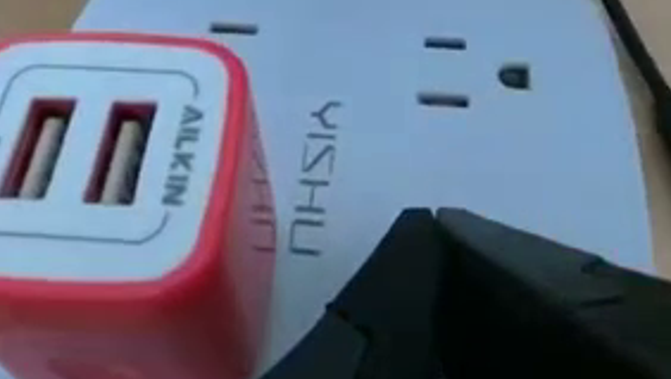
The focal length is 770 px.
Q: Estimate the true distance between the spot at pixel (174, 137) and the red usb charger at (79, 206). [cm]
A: Close to 1.1 centimetres.
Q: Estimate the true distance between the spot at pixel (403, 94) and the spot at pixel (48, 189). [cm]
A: Close to 6.0 centimetres.
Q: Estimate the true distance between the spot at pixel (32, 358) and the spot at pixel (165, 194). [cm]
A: Close to 2.3 centimetres.
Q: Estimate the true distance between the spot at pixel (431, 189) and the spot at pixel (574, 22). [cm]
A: Close to 4.3 centimetres.
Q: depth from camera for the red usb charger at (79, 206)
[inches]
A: About 2.9 inches.
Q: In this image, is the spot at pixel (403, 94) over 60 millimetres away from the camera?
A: yes
